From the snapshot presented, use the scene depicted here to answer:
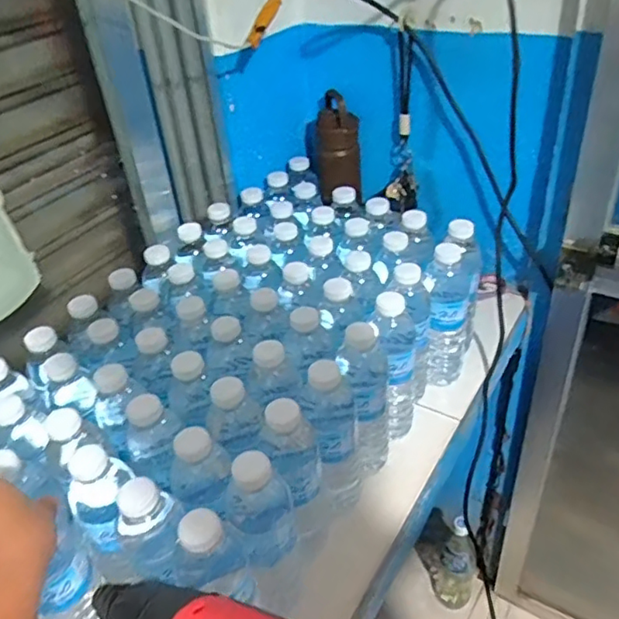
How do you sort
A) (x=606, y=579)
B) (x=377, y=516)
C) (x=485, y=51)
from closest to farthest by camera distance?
1. (x=377, y=516)
2. (x=485, y=51)
3. (x=606, y=579)

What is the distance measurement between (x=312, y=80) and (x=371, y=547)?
0.70 m

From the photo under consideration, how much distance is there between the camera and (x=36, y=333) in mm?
634

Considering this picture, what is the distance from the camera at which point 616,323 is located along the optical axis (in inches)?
76.33

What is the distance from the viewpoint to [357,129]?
36.34 inches

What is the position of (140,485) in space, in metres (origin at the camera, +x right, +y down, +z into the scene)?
(-0.137, 0.142, 0.469)

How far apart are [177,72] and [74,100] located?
50.7 centimetres

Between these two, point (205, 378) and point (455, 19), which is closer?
point (205, 378)

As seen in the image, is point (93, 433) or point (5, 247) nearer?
point (93, 433)

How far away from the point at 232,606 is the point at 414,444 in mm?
406

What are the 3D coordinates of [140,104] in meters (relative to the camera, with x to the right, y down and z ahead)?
(-0.206, -0.250, 0.706)

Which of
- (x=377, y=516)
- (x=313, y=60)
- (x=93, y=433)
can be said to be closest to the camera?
(x=93, y=433)

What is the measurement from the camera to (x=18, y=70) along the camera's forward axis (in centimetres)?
92.2

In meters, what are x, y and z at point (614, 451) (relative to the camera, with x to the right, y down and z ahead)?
(0.892, 0.414, 1.694)

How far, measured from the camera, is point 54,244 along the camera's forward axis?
94.7 cm

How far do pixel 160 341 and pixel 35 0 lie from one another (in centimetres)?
59.7

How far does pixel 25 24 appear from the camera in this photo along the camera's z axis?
2.852 ft

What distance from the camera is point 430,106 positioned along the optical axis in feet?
2.81

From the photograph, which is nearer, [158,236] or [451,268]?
[451,268]

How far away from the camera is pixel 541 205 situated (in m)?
0.84

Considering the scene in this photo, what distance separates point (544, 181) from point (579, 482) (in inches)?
44.30

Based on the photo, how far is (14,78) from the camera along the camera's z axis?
0.93 meters

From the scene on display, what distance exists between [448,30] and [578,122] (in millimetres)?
212
